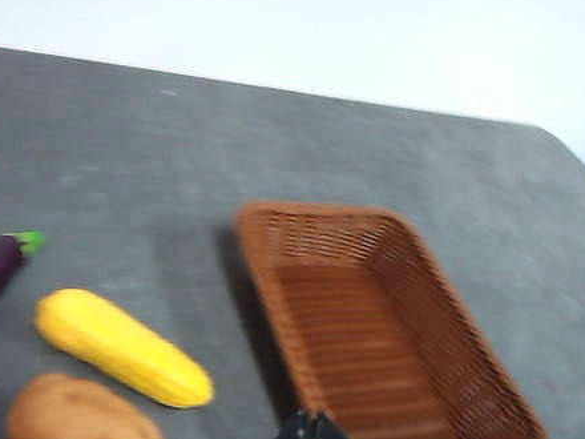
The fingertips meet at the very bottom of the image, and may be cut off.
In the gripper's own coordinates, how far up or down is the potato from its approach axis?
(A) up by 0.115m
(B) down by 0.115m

B

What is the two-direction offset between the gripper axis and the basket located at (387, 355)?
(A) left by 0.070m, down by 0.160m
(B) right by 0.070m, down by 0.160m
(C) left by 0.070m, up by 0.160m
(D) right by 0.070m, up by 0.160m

B

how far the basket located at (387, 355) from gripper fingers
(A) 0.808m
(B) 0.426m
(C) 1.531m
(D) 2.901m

B

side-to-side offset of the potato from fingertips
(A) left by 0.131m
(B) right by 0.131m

A

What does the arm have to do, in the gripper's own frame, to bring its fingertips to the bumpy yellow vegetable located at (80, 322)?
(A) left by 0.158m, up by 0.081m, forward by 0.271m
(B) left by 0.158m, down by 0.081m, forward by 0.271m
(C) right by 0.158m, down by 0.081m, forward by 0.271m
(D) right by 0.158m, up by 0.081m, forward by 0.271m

B

